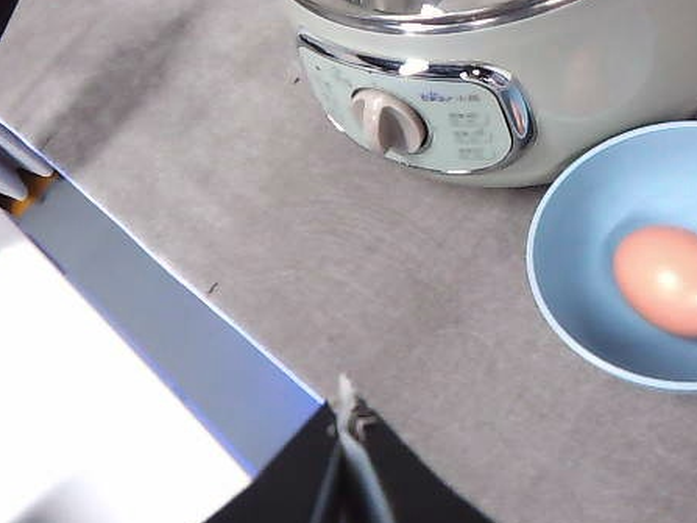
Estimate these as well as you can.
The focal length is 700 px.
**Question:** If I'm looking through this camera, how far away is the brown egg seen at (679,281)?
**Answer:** about 11.9in

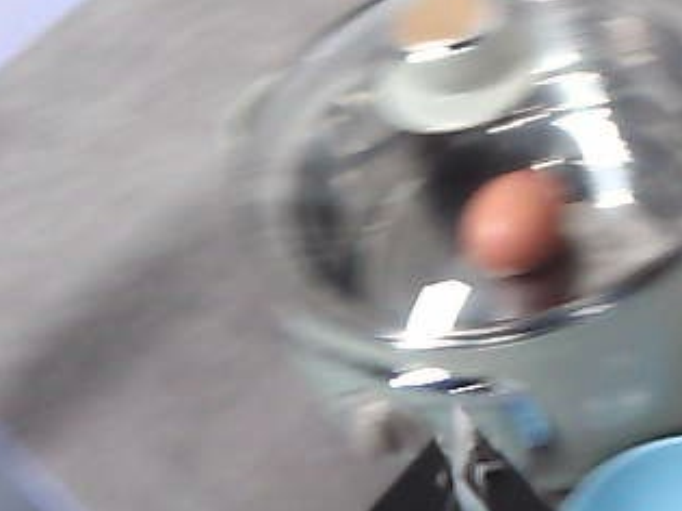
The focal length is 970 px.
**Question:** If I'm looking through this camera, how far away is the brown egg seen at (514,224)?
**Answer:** about 17.6in

